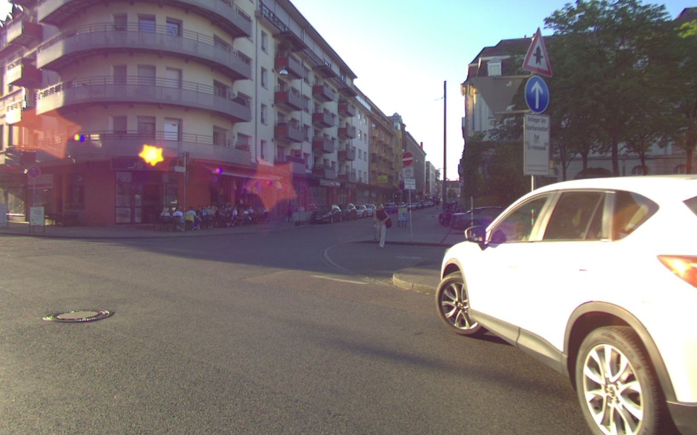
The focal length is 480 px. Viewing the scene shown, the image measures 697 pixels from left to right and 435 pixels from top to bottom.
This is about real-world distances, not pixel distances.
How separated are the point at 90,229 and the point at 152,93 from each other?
8.23 m

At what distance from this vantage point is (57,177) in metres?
29.6

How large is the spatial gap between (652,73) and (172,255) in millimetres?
26727

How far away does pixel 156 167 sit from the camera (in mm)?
25308

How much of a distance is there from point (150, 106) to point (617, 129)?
82.9 feet

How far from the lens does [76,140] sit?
24.7 m

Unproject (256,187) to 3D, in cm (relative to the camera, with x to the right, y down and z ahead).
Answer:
(-683, -218, 3480)

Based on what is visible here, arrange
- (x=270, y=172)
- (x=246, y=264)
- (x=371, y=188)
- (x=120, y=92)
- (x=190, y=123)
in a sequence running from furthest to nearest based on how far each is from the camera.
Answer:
(x=371, y=188) > (x=270, y=172) > (x=190, y=123) > (x=120, y=92) > (x=246, y=264)

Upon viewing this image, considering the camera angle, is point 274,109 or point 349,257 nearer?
point 349,257

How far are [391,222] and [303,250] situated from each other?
3400 mm

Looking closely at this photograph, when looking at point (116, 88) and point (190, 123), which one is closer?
point (116, 88)

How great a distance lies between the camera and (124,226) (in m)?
26.1

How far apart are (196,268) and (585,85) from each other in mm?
23817

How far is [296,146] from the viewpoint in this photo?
43991 mm

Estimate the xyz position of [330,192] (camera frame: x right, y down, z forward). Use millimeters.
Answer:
(-2140, -2828, 55632)

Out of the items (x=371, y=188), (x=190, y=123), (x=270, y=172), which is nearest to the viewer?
(x=190, y=123)

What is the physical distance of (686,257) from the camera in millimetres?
2525

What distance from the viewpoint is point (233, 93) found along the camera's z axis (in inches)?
1241

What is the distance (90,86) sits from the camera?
26.1 metres

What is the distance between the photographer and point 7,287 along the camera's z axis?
7.74 metres

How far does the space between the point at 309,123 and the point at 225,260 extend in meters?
36.1

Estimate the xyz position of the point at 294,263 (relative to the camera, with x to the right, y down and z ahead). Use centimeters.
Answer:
(-146, 121, 1284)

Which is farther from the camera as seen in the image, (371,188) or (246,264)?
(371,188)
